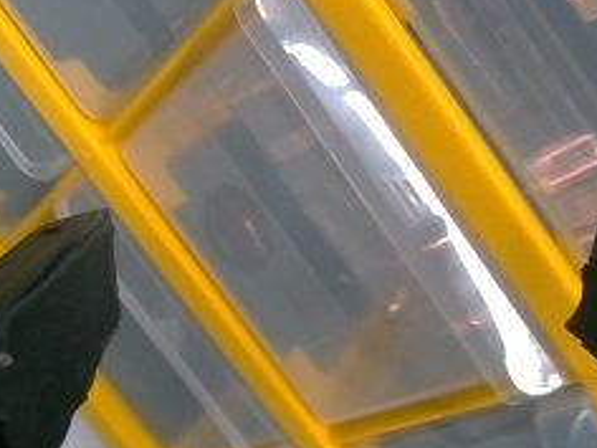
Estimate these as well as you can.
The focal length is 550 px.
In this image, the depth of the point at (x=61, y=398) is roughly 7.8cm.
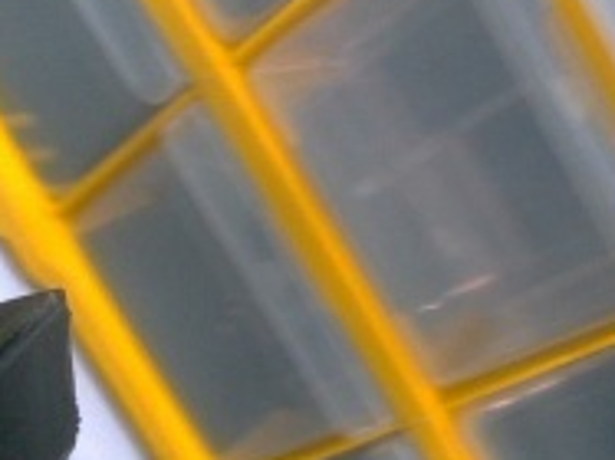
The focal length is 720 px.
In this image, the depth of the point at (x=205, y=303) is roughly 24.5cm.
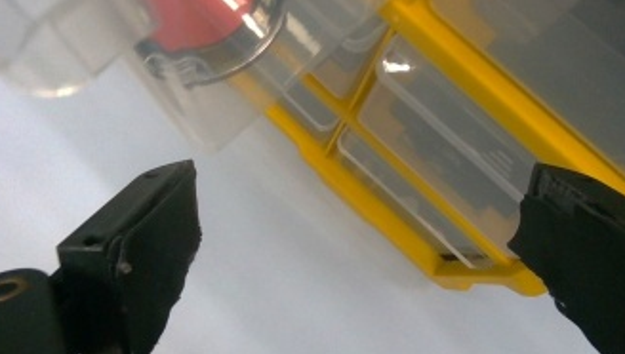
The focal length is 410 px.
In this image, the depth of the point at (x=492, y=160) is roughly 14.8cm.
